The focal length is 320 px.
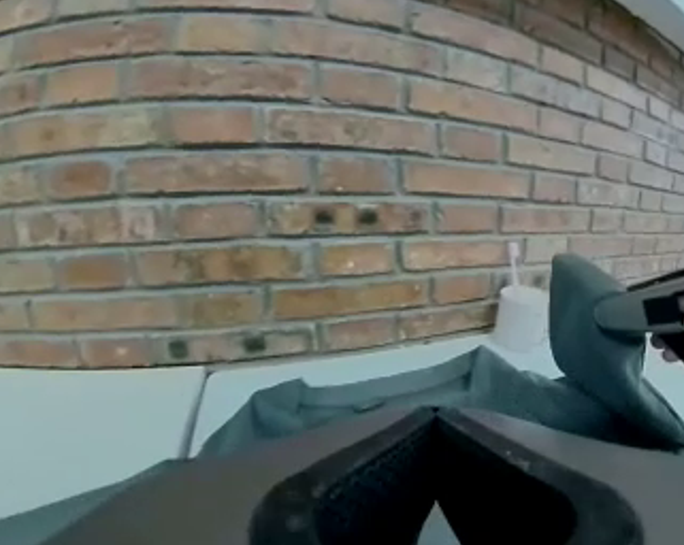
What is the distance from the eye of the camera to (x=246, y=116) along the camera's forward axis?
385mm

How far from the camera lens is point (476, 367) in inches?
15.40

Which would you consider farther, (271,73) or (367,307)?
(367,307)

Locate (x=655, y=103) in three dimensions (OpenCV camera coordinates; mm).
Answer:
(710, -407, 459)

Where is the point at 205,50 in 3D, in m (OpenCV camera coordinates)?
(-0.183, -0.269, 0.352)

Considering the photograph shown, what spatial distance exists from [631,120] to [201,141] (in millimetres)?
814

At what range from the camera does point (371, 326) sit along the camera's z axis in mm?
496

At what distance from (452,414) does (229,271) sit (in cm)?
38.9

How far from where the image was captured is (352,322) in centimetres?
48.8

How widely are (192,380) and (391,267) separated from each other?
32.2 cm

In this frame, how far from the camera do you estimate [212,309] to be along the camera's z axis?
449 millimetres

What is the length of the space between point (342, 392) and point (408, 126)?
1.219 feet

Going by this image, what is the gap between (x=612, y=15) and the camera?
1.263 feet

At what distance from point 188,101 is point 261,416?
372 mm

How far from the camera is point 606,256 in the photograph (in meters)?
0.550

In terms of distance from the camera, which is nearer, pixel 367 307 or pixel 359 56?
pixel 359 56

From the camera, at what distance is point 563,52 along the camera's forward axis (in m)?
0.405

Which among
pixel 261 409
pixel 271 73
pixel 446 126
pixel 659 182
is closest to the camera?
pixel 261 409

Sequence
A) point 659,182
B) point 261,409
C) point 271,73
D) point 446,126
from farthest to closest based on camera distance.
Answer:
point 659,182, point 446,126, point 271,73, point 261,409

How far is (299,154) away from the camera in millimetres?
411

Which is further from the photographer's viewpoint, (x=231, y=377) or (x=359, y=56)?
(x=231, y=377)

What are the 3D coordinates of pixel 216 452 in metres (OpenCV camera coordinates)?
(-0.126, 0.169, 0.290)

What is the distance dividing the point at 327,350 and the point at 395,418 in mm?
399
